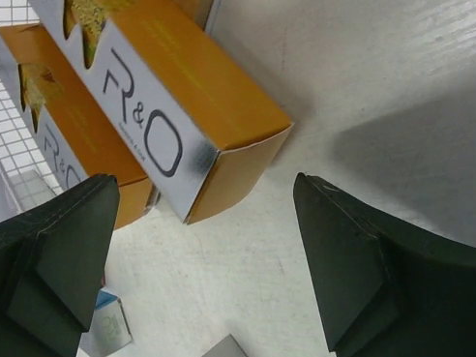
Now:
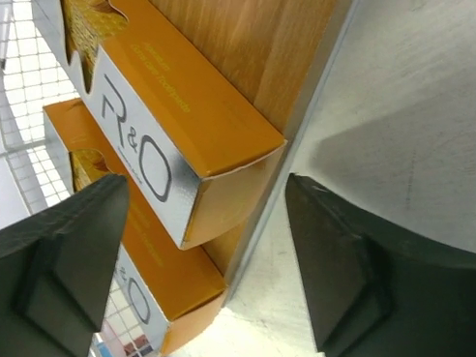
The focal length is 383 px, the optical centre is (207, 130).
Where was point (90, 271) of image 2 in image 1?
on the gripper
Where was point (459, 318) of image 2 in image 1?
on the gripper
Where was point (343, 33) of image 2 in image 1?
out of view
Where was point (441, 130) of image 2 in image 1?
out of view
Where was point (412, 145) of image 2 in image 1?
[283, 13]
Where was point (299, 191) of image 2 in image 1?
on the gripper
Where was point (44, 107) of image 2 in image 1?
out of view
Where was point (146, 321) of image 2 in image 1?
hidden
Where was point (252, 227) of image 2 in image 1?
hidden
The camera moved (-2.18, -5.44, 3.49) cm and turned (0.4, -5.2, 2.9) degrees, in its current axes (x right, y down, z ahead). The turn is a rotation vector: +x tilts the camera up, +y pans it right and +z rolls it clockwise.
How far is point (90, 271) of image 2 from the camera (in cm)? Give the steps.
Same point in image 1: it moves with the camera, so can't triangulate
Depth: about 11.0 cm
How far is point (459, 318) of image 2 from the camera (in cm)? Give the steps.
Same point in image 1: it moves with the camera, so can't triangulate
Depth: about 5.4 cm
